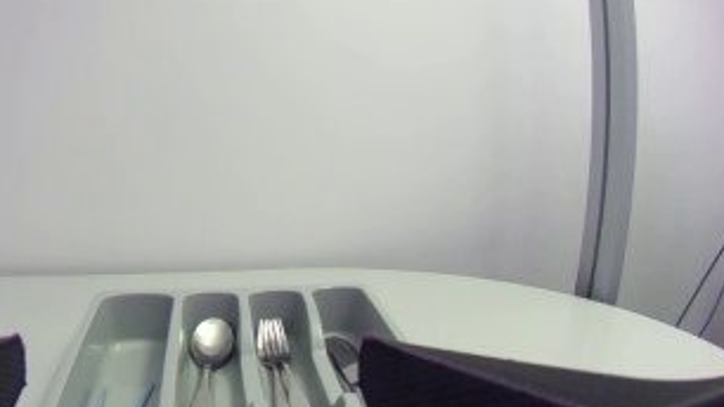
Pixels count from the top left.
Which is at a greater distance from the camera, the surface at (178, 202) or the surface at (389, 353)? I'd go with the surface at (178, 202).
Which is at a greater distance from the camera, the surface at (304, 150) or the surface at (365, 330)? I'd go with the surface at (304, 150).
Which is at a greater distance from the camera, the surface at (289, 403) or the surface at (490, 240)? I'd go with the surface at (490, 240).
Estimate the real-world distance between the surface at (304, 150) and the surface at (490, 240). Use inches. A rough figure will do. I'd say 14 inches.
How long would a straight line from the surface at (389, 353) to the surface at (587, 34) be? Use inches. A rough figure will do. Best guess: 39 inches.
